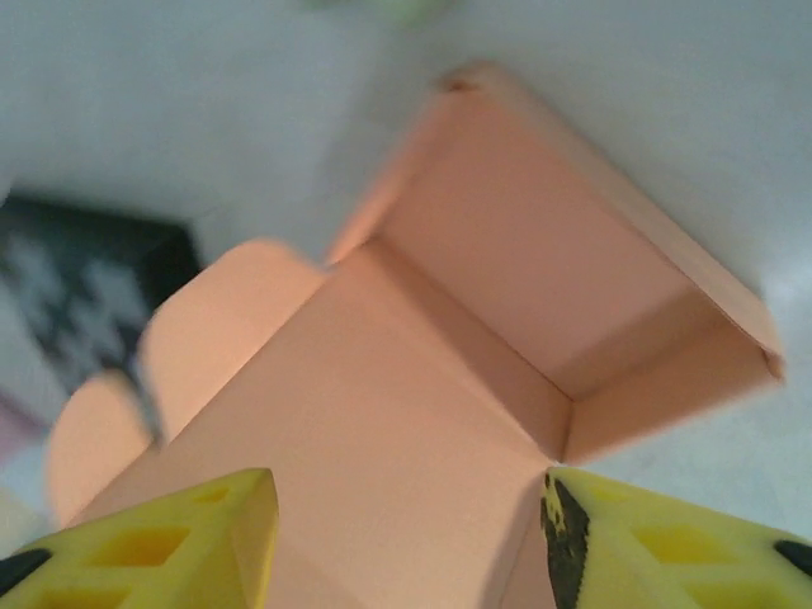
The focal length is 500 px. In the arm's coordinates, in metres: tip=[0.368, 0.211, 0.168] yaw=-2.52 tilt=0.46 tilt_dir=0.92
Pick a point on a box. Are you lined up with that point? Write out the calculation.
Box: pixel (511, 317)
Where the gripper would land: (563, 201)
Offset right in the picture ≈ -0.016 m
Offset up in the picture ≈ -0.065 m
Picture right, in the arm's axes = (cos(yaw), sin(yaw)) = (cos(-2.52), sin(-2.52)) = (-0.813, -0.582)
Picture up, in the arm's axes = (-sin(yaw), cos(yaw)) = (0.582, -0.813)
Move = offset right × picture right + offset up × picture up = -0.016 × (-0.813, -0.582) + (-0.065) × (0.582, -0.813) = (-0.025, 0.062) m
Target = tip + move = (0.368, 0.211) + (-0.025, 0.062) = (0.343, 0.273) m
Length of the move = √((-0.025)² + 0.062²) = 0.067 m
Lined up (within 0.02 m)? 0.067 ≥ 0.02, so no
